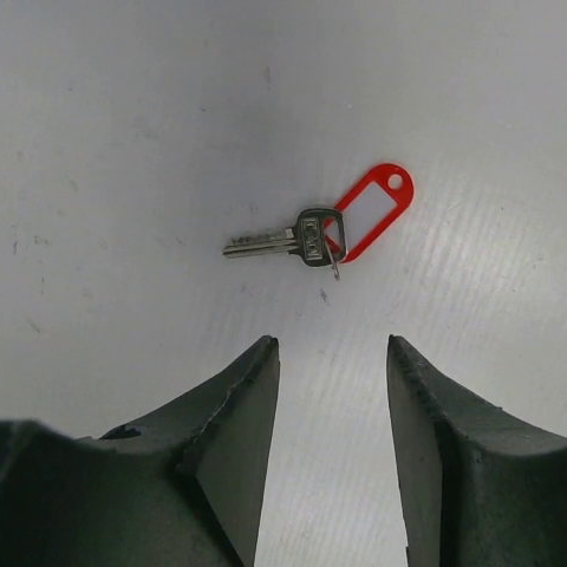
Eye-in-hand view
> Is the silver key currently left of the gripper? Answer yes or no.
Yes
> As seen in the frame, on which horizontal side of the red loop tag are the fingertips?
Left
